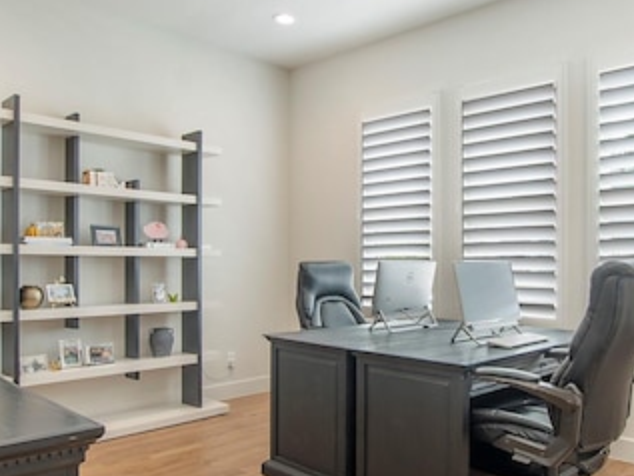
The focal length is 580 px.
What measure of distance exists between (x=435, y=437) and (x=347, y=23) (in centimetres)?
332

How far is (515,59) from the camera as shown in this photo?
13.0 feet

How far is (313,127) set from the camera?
18.0ft

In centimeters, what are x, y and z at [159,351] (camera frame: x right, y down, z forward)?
(-118, 87, 450)

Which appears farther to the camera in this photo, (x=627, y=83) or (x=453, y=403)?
(x=627, y=83)

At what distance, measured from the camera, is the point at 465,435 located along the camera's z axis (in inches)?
92.0

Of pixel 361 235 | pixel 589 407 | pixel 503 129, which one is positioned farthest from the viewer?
pixel 361 235

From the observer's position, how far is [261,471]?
333 centimetres

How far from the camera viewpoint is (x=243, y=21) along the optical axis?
15.2ft

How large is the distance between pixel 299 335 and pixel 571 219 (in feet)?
6.13

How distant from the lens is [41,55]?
13.9 feet

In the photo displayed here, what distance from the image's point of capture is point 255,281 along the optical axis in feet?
17.7

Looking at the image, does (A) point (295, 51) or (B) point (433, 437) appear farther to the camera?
(A) point (295, 51)

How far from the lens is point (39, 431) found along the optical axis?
3.89 ft

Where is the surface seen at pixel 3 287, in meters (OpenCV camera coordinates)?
(-2.01, 0.33, 3.96)

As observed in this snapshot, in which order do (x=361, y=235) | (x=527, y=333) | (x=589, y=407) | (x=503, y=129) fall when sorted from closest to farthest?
(x=589, y=407) → (x=527, y=333) → (x=503, y=129) → (x=361, y=235)

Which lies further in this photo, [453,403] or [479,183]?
[479,183]

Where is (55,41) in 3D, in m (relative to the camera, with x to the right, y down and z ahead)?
(-1.80, -1.36, 4.31)

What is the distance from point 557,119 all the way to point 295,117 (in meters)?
2.68

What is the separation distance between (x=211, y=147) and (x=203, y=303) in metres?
1.31

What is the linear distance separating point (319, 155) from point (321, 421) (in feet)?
9.74

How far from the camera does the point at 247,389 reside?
5233 millimetres

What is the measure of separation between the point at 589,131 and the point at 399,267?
1.49 m
